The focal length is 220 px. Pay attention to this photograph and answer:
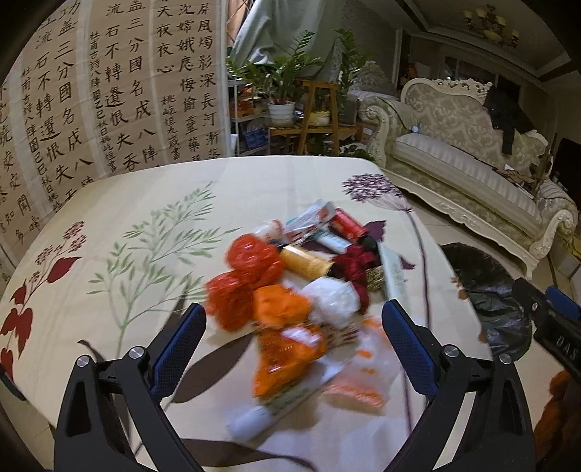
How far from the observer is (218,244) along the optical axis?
247 millimetres

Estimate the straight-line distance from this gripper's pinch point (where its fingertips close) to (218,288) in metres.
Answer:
0.066

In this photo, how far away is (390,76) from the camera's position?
123.39 inches

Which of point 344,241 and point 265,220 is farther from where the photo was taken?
point 265,220

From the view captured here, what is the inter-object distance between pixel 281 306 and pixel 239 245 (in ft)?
0.226

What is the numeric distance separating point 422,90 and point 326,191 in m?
2.110

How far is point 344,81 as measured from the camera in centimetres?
104.0

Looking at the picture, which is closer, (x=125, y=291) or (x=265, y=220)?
(x=125, y=291)

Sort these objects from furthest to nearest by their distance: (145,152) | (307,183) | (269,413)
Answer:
(145,152) > (307,183) > (269,413)

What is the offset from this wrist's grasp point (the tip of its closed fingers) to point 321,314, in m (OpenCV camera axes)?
(0.021, 0.017, 0.025)

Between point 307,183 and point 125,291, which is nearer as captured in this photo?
point 125,291

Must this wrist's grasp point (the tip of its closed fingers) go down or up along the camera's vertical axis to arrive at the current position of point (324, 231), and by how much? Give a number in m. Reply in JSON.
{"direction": "up", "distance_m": 0.049}

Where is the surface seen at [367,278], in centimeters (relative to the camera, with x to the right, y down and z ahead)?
(6.9, 3.2, 19.7)

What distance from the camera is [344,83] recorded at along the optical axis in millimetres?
1048

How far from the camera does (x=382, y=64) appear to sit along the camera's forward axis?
2.846m

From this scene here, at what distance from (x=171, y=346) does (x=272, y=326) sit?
2.62 inches

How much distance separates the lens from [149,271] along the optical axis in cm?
21.0

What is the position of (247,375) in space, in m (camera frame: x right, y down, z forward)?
(-0.034, 0.099, 0.144)

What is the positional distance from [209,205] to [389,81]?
432.5cm

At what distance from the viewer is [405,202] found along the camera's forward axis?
0.325m

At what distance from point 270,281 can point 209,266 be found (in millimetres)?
76

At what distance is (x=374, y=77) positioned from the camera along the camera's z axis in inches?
104.06

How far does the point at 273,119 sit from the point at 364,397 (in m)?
1.267

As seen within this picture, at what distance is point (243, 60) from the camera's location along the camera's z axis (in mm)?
903

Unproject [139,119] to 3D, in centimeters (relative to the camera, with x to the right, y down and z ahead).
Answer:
(-61.1, -49.8, 62.7)

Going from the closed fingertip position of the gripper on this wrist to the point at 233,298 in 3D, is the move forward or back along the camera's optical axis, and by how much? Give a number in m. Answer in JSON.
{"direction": "forward", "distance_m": 0.038}

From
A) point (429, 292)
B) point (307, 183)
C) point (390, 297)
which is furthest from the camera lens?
point (307, 183)
